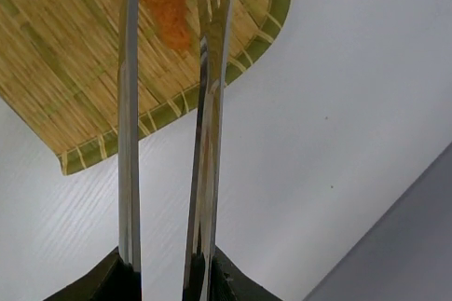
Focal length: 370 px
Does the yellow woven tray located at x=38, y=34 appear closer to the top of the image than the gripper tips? yes
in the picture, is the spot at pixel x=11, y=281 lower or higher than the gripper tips lower
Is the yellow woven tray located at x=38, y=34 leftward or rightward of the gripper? left
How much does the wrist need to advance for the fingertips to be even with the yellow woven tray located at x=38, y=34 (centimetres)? 15.4cm
